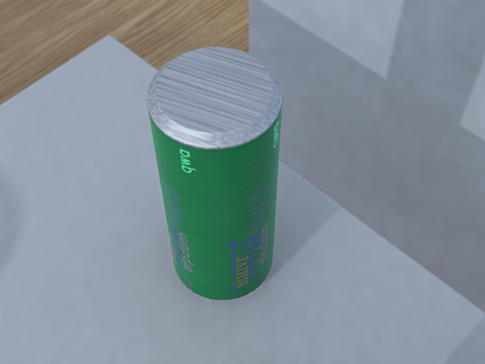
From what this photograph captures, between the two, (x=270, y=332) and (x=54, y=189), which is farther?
(x=54, y=189)

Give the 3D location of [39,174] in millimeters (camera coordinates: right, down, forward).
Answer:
(-119, -4, 418)

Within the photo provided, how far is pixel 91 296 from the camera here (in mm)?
372

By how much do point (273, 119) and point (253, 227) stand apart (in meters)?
0.064

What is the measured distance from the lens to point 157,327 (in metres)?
0.361

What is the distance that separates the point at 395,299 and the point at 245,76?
158 millimetres

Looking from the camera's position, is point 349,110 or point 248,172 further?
point 349,110

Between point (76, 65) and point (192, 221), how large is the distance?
20.7cm

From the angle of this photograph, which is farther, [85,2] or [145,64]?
[85,2]

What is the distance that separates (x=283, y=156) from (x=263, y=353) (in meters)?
0.397

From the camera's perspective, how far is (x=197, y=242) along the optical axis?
32.2 cm

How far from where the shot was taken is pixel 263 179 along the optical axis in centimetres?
29.3

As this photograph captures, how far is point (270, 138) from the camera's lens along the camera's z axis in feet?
0.906

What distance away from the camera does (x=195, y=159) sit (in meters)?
0.270

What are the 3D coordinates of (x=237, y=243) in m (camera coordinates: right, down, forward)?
(-0.002, 0.028, 0.322)

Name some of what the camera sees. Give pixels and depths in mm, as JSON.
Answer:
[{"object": "can", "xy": [218, 167], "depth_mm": 273}]

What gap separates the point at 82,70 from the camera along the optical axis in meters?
0.467

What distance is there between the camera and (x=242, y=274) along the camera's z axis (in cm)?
34.7
